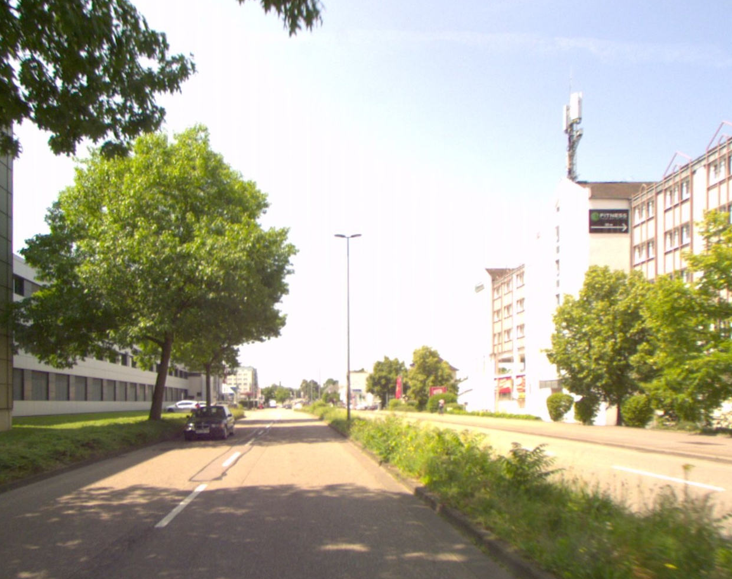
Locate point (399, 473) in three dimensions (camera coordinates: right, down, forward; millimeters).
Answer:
(592, 3426, 9749)

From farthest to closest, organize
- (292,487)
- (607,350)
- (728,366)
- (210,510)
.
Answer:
(607,350), (728,366), (292,487), (210,510)

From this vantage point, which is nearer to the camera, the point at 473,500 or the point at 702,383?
the point at 473,500

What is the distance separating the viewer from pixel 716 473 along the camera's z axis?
12664 millimetres

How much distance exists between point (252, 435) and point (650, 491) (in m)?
17.3

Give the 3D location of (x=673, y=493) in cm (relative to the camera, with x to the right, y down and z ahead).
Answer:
(534, 361, 973)

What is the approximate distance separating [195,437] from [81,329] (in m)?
6.82

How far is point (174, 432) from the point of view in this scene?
21.4 meters

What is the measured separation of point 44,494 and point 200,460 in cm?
543

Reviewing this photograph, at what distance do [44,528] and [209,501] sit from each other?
8.23ft

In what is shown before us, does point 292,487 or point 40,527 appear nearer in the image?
point 40,527

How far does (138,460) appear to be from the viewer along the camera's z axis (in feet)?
45.5

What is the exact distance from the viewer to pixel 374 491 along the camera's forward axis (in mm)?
8860

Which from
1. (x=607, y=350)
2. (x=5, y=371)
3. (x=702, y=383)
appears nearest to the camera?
(x=5, y=371)

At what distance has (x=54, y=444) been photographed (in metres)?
11.9

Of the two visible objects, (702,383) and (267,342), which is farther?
(267,342)

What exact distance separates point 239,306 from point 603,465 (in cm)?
1337

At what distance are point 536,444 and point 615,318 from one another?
1152cm

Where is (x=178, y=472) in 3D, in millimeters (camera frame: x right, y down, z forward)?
(-4377, 4168, 11479)

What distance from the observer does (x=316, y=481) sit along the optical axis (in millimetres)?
10077

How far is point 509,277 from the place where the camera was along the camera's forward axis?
68356 mm

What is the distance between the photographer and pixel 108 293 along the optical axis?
1728 cm

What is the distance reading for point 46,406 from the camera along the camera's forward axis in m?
36.9
